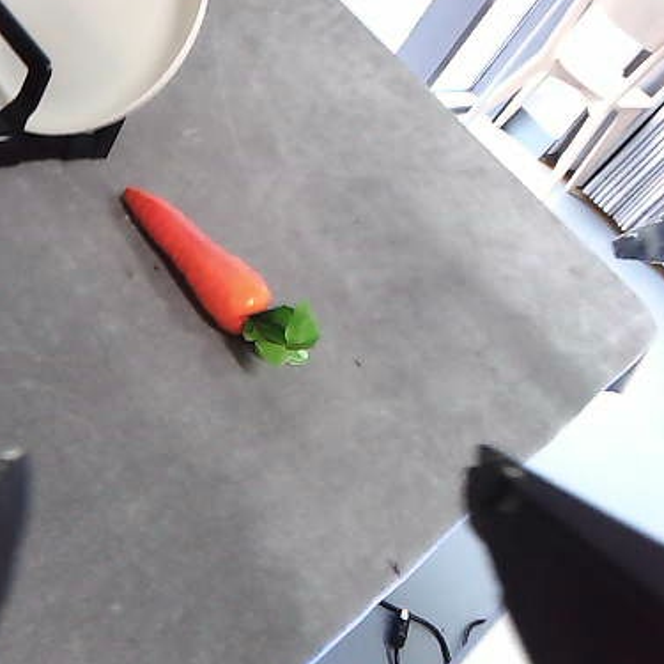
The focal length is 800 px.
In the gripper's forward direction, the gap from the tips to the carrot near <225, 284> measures 382 millimeters.
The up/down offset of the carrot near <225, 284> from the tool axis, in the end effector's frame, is 94 millimeters down.
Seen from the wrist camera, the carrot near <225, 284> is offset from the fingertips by 17 millimeters left.
